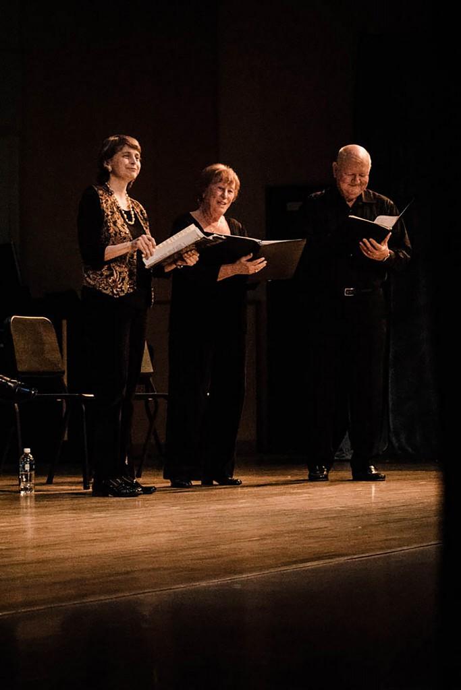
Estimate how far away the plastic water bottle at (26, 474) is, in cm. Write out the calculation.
Endpoints: (26, 448), (26, 494)
True span ~ 19.6 cm
Span in pixels = 494 - 448 = 46 px
Focal length ~ 2130 px
Distance from the camera = focal length * true span / span in pixels = 2130 * 19.6 / 46 = 907.6 cm
